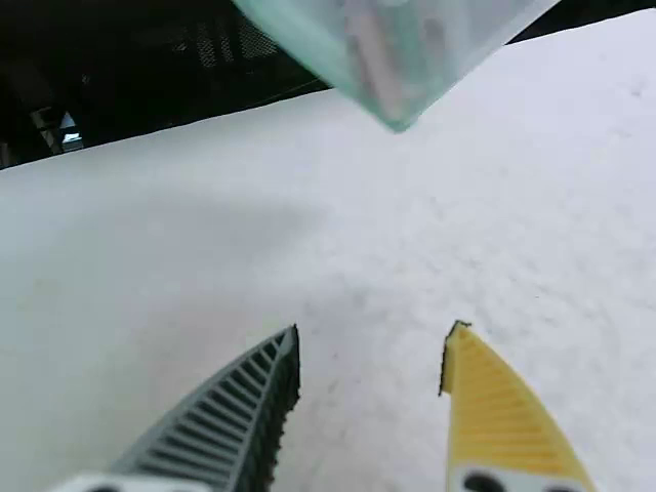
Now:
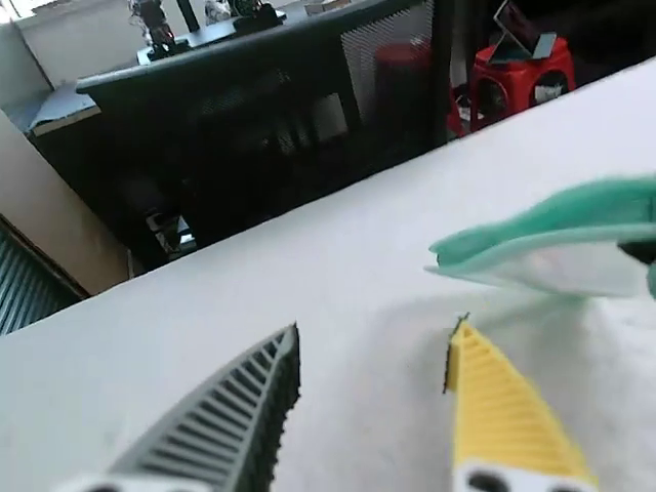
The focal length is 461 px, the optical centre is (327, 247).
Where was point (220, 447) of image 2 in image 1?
on the gripper
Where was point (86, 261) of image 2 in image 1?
out of view
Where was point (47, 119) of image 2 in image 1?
out of view
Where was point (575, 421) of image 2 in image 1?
hidden
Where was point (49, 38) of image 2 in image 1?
out of view
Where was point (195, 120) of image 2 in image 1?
out of view
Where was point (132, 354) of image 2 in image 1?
out of view
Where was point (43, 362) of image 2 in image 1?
out of view
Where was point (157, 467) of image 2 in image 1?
on the gripper
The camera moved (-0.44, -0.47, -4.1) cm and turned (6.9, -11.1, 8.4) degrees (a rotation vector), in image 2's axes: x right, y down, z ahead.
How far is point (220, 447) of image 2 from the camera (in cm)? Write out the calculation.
Match in image 1: it moves with the camera, so can't triangulate
Depth ~ 8.7 cm
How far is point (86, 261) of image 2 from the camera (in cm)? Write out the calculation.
Match in image 1: out of view, so can't triangulate
Depth ~ 108.7 cm
